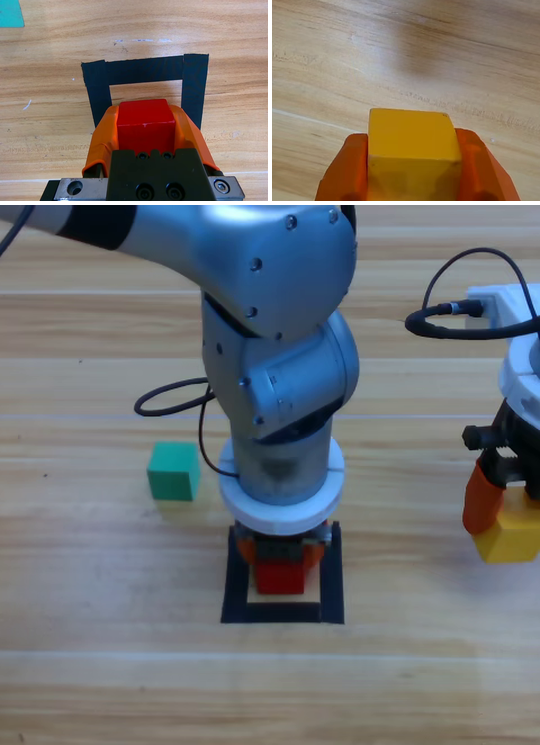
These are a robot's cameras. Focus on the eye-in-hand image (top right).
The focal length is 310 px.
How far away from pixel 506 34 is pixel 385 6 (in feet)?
0.274

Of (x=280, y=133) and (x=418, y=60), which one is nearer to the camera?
(x=418, y=60)

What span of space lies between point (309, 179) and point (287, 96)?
0.284 feet

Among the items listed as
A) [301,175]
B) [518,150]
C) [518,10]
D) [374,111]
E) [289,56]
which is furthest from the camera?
[301,175]

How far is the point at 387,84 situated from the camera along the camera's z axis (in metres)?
0.231

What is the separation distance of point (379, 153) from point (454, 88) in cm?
12.2

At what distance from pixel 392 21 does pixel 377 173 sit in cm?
12.0

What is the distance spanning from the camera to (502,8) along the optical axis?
7.95 inches

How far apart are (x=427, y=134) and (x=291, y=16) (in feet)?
0.459

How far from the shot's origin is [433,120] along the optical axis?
142mm

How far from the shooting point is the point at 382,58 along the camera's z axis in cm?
22.2

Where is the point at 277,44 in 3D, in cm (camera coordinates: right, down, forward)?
(-9.3, -4.1, 22.2)

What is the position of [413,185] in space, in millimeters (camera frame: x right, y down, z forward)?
(3, 36, 127)

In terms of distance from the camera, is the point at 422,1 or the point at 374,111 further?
the point at 422,1

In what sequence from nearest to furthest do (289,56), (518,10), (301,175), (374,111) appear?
(374,111) < (518,10) < (289,56) < (301,175)

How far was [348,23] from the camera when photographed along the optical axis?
8.37 inches

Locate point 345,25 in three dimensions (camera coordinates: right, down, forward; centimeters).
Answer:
(-4.2, -5.2, 21.3)

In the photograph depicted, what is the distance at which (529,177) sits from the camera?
26.2cm

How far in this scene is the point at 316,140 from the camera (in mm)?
258

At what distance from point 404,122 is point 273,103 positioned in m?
0.151

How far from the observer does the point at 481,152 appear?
12.1 centimetres

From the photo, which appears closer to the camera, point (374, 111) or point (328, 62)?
point (374, 111)

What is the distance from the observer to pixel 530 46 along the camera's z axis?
0.212 meters
